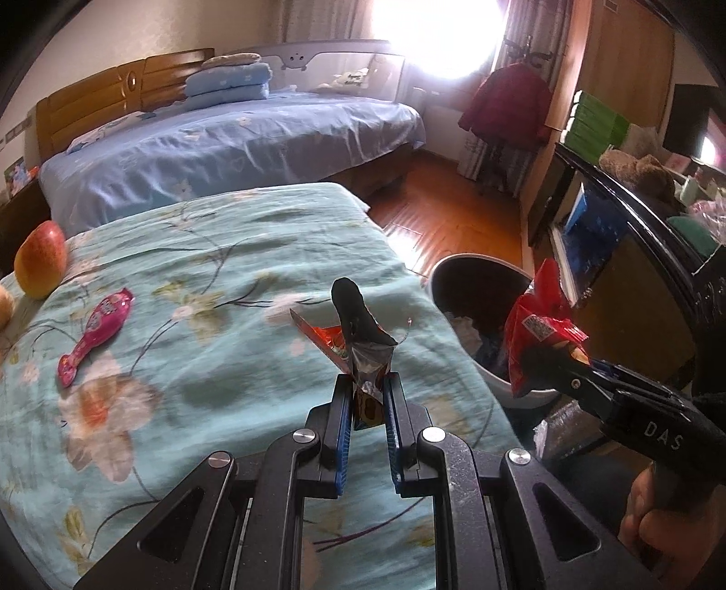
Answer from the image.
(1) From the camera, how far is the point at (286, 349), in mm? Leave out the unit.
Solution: 180
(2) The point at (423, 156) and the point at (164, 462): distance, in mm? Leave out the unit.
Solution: 2638
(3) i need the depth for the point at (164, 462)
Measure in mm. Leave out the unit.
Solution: 113
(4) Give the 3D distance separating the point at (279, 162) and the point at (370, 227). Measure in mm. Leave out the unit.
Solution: 469
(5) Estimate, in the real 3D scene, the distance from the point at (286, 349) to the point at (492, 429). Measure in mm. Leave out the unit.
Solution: 145
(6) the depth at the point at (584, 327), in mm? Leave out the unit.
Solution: 451
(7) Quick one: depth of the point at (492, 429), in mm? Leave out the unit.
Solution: 156
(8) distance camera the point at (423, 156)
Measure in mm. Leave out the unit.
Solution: 2208
